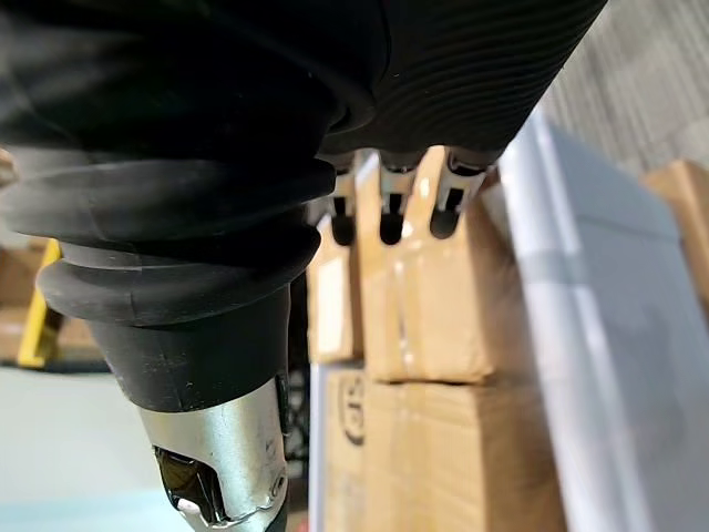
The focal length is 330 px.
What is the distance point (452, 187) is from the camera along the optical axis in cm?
13.3

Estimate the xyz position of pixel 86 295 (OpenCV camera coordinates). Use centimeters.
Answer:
(-4.3, 0.3, 5.4)

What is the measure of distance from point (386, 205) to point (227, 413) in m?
0.108

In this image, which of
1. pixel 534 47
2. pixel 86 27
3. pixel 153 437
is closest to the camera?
pixel 86 27

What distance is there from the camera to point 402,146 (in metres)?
0.096

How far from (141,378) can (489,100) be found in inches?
3.76

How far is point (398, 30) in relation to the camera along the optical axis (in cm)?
5.4

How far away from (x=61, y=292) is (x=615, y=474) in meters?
0.287

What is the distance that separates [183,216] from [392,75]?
0.048m

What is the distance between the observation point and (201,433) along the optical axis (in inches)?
3.12

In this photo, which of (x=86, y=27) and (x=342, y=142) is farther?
(x=342, y=142)

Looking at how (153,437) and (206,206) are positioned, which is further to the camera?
(153,437)

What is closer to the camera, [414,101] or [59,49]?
[59,49]

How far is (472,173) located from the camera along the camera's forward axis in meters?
0.121

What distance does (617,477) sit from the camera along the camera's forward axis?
8.02 inches

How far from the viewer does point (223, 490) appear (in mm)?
85

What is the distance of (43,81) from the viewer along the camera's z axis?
39 millimetres

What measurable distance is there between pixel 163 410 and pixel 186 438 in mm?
10

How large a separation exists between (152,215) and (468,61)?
0.060 meters

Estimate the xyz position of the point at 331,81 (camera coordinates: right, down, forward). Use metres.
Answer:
(-0.002, -0.032, 0.054)

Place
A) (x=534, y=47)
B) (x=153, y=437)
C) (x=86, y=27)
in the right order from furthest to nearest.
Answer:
(x=153, y=437), (x=534, y=47), (x=86, y=27)

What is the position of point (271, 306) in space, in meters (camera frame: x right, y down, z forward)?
(-0.017, 0.006, 0.075)

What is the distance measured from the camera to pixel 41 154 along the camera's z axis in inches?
1.79
